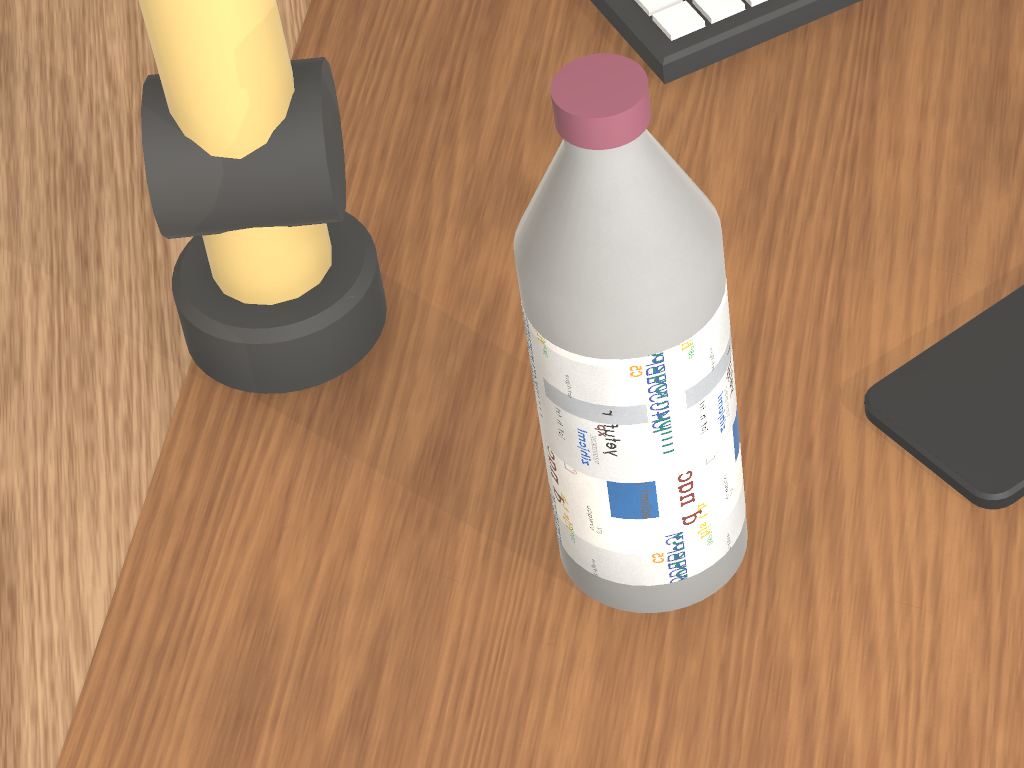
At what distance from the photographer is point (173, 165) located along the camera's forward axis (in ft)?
3.548

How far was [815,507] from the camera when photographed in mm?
1082

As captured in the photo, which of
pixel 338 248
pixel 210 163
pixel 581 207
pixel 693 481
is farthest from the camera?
pixel 338 248

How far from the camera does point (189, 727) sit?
104.5 cm

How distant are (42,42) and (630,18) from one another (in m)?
0.259

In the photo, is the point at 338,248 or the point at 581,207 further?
the point at 338,248

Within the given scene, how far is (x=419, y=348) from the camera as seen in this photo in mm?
1159

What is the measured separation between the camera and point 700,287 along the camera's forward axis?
3.145ft

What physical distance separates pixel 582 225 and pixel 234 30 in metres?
0.165

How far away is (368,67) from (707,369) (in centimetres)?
34.3

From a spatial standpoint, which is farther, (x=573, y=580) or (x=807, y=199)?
(x=807, y=199)

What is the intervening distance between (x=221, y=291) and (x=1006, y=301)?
0.294 meters

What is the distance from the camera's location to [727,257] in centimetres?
117.5

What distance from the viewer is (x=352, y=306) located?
1134 mm

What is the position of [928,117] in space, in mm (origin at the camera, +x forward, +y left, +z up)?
(1217, -167, 107)

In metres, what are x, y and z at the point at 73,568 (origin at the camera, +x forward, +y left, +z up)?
(1.102, 0.159, -0.067)

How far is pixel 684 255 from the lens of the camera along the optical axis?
95.1 cm
